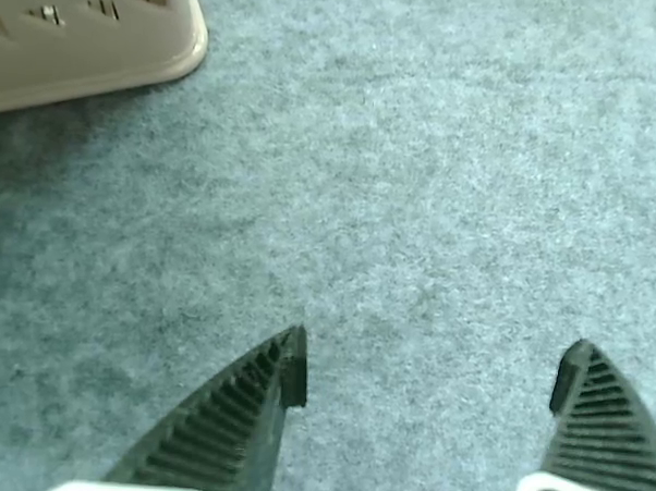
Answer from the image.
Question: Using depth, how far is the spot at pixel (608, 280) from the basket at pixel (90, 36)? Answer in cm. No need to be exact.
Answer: Roughly 20 cm.

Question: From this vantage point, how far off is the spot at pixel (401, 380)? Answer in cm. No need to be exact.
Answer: Roughly 16 cm.

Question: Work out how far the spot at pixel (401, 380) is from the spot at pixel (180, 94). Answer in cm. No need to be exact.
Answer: Roughly 13 cm.

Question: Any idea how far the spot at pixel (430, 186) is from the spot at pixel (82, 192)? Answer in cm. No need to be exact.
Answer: Roughly 12 cm.

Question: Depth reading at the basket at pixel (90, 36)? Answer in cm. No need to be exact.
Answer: Roughly 16 cm.

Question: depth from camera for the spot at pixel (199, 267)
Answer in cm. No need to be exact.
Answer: Roughly 17 cm.

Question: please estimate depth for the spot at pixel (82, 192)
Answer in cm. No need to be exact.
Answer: Roughly 17 cm.

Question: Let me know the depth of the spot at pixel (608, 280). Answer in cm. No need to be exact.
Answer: Roughly 17 cm.

